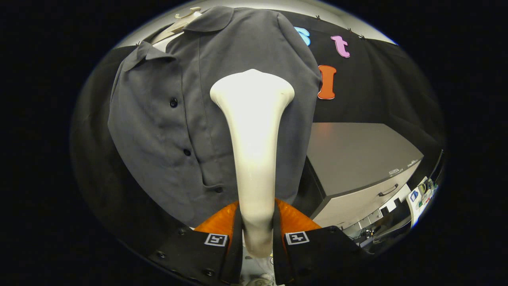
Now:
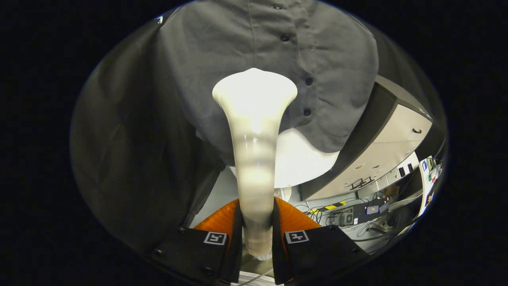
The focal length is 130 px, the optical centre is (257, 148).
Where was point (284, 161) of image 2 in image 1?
hidden
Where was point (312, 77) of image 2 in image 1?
[220, 186]
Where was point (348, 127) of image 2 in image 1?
hidden
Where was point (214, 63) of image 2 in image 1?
[153, 172]
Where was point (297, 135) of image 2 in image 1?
hidden
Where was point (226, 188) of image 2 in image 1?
hidden
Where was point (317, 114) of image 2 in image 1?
hidden
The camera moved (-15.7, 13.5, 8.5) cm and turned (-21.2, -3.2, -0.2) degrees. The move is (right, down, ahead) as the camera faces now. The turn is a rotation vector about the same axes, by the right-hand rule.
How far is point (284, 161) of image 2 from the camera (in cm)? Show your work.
In image 1: hidden, so can't triangulate
Depth by eye: about 34.8 cm
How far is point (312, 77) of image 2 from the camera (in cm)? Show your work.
In image 1: (220, 186)
Lens distortion: too large to triangulate
Depth by eye: about 18.2 cm
